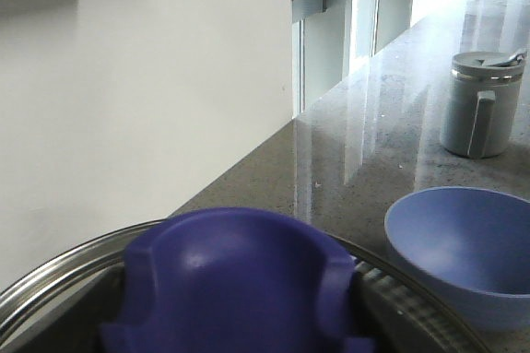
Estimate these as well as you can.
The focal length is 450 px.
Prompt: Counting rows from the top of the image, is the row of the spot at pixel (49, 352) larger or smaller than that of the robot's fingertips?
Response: Larger

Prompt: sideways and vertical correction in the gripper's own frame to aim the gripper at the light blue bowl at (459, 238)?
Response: 21.4cm right / 13.6cm down

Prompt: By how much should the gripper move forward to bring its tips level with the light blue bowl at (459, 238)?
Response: Approx. 28.1cm

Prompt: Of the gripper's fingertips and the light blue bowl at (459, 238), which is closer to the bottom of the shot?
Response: The gripper's fingertips

